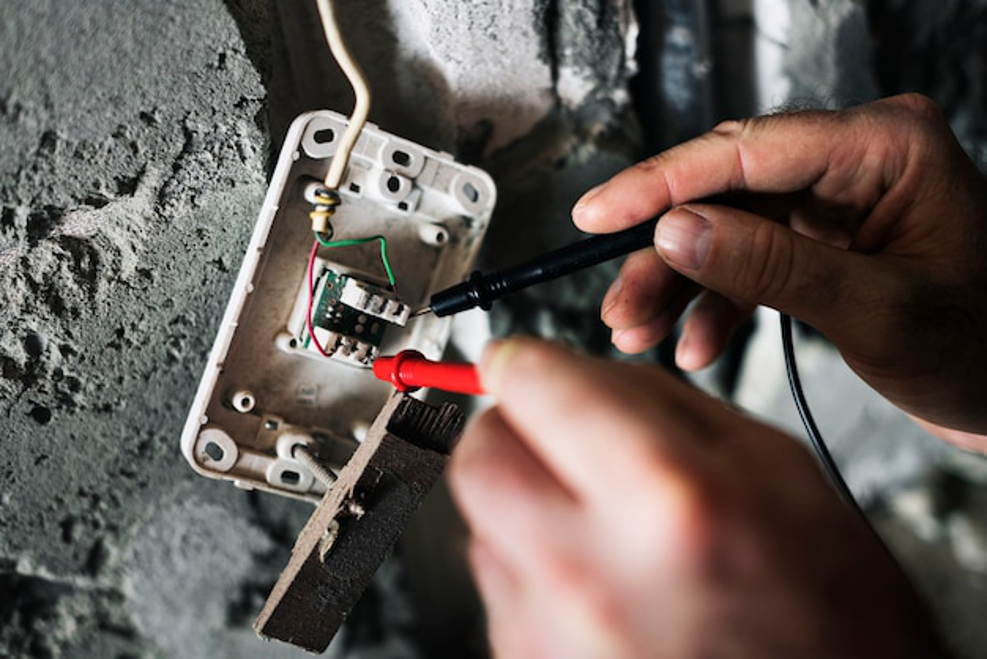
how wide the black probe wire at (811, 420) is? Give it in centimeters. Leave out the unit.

0.4

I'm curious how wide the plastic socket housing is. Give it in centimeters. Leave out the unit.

6.8

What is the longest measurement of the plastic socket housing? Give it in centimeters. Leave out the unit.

12.0

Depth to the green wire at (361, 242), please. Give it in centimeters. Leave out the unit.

30.5

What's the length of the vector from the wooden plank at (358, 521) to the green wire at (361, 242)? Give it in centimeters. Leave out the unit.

8.8

